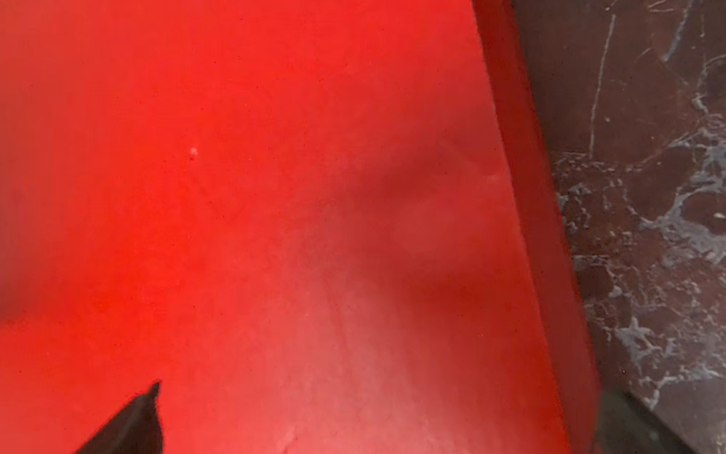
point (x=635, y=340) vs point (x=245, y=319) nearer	Point (x=245, y=319).
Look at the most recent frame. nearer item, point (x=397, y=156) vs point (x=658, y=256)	Point (x=397, y=156).
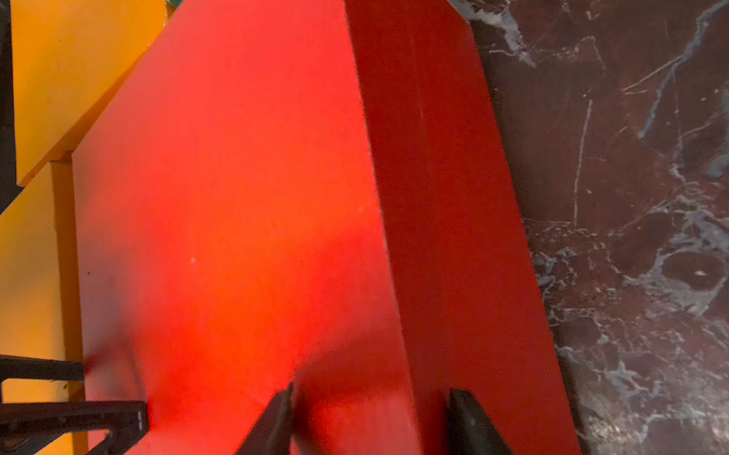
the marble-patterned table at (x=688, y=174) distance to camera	156 millimeters.
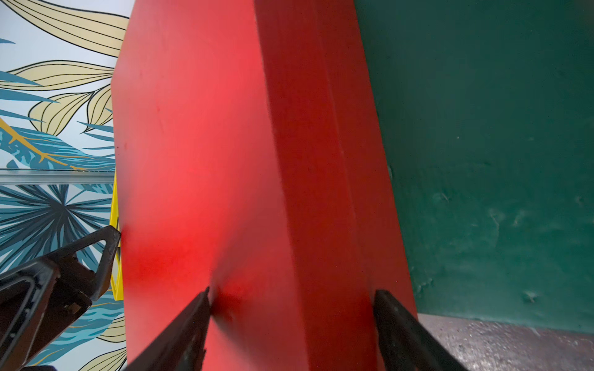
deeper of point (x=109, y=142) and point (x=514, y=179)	Point (x=109, y=142).
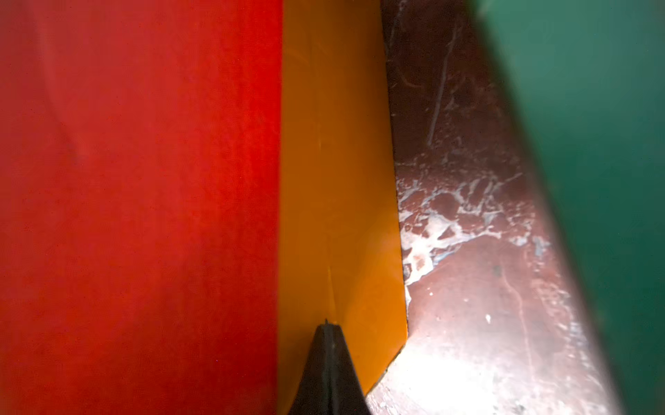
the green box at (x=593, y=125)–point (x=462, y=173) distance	55 millimeters.
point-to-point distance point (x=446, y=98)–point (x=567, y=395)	161 millimeters.
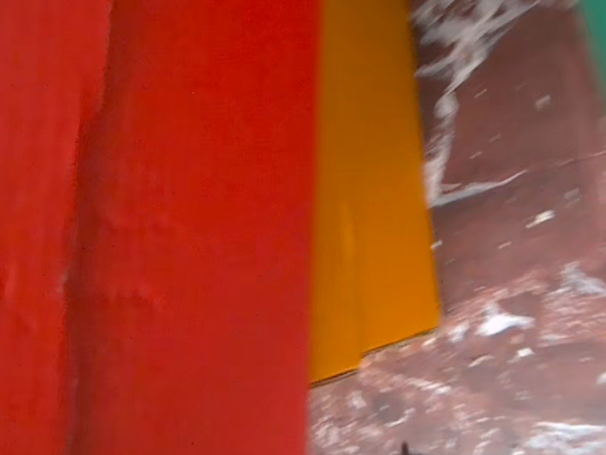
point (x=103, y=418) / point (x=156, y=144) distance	56 millimeters.
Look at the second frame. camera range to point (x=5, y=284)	307 millimeters.
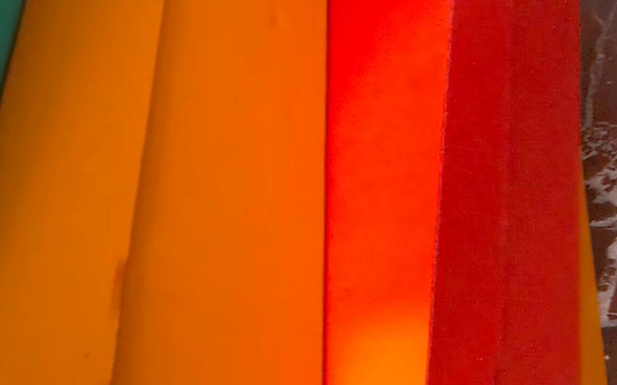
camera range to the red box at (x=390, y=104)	200 millimeters.
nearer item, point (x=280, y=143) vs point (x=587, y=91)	Point (x=280, y=143).
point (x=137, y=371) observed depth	152 millimeters.
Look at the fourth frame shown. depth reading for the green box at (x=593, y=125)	107 millimeters.
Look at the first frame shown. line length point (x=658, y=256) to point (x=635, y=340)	34 millimeters.
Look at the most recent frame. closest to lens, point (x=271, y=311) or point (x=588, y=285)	Point (x=271, y=311).
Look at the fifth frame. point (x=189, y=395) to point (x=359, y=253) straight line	100 millimeters.
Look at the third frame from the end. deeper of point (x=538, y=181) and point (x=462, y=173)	Point (x=462, y=173).
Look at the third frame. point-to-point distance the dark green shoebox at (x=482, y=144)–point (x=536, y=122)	22 millimeters.
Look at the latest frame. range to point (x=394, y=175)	190 millimeters.
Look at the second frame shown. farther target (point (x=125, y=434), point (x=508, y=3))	Point (x=508, y=3).
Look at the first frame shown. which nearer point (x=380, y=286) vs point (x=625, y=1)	Point (x=380, y=286).
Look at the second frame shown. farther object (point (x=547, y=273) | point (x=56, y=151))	Point (x=56, y=151).
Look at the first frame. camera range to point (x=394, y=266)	132 millimeters.
